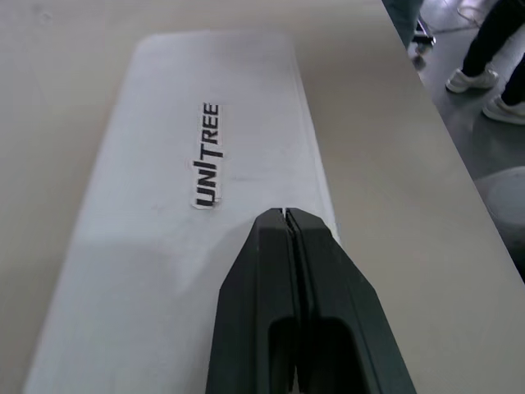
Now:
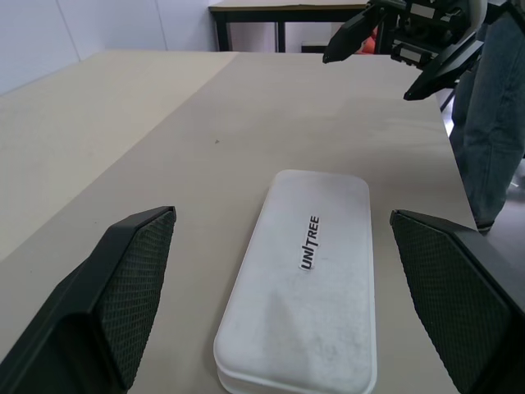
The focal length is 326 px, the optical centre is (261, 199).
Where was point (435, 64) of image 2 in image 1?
out of view
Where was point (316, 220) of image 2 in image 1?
[213, 110]
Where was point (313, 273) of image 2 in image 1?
[221, 212]
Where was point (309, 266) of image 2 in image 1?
[212, 199]
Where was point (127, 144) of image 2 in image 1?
out of view
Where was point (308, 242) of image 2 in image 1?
[203, 153]
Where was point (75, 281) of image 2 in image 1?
on the gripper
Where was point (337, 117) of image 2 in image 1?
out of view
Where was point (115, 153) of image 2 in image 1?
out of view
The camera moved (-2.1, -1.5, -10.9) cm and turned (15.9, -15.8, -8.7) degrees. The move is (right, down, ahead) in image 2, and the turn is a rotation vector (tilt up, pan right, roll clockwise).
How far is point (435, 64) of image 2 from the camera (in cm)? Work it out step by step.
Same point in image 1: out of view, so can't triangulate
Estimated depth ≈ 24.6 cm
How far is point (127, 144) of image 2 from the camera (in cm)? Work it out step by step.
Same point in image 1: out of view, so can't triangulate
Estimated depth ≈ 45.2 cm
